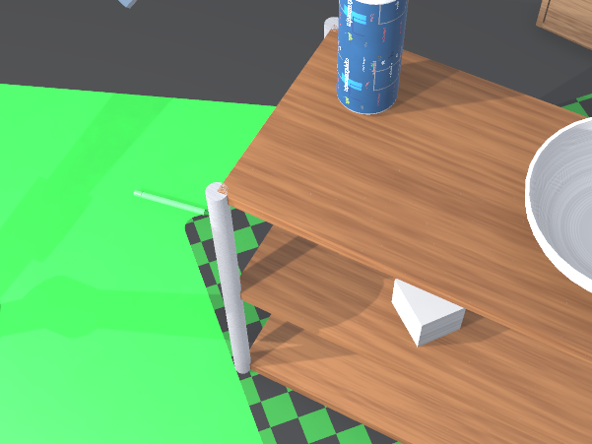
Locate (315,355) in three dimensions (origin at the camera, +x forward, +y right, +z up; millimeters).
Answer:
(1028, 22, -148)

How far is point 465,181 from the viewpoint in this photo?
75.8 centimetres

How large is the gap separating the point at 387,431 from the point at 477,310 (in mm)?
319

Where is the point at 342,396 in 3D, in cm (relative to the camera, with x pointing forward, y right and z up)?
(100.1, 5.0, -18.7)

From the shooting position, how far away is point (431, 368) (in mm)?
843

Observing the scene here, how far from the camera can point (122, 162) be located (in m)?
1.198

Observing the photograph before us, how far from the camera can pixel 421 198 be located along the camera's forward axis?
75.0cm

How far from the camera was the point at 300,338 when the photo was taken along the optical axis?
104.0 centimetres

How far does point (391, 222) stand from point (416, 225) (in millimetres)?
20

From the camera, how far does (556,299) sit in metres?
0.697

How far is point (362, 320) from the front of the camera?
2.857ft

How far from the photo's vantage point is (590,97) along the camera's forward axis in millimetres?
1243

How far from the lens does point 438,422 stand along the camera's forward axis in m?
0.983

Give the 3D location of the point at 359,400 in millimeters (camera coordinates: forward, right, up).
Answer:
(999, 68, -191)
